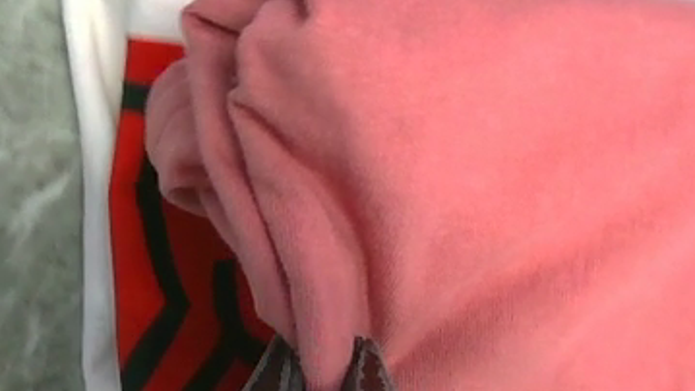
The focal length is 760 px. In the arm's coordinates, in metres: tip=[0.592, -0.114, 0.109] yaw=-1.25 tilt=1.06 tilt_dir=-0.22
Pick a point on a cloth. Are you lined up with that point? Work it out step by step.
Cloth: pixel (635, 235)
Spot straight below the gripper: (189, 326)
Error right in the image ≈ 0.055 m
Error up in the image ≈ 0.024 m
Image right, in the arm's axes = (cos(yaw), sin(yaw)) = (cos(-1.25), sin(-1.25)) = (0.315, -0.949)
Image up, in the arm's axes = (-sin(yaw), cos(yaw)) = (0.949, 0.315)
Move = error right · image right + error up · image up = 0.055 · (0.315, -0.949) + 0.024 · (0.949, 0.315) = (0.040, -0.045) m
Target = tip + move = (0.592, -0.114) + (0.040, -0.045) = (0.632, -0.159) m
Length of the move = √(0.040² + (-0.045)²) = 0.060 m
Lined up (within 0.02 m)? 0.060 ≥ 0.02, so no
